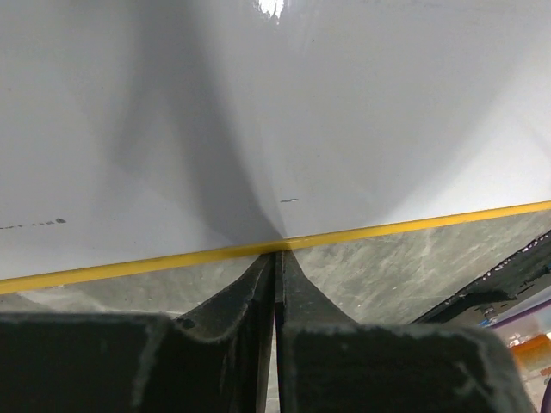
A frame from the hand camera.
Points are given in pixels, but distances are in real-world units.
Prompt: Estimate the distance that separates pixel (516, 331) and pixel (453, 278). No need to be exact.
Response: 38 cm

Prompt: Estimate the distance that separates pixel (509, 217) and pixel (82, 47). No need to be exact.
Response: 20 cm

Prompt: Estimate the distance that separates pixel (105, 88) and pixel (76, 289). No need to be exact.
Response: 8 cm

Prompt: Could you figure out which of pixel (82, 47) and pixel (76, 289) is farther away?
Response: pixel (76, 289)

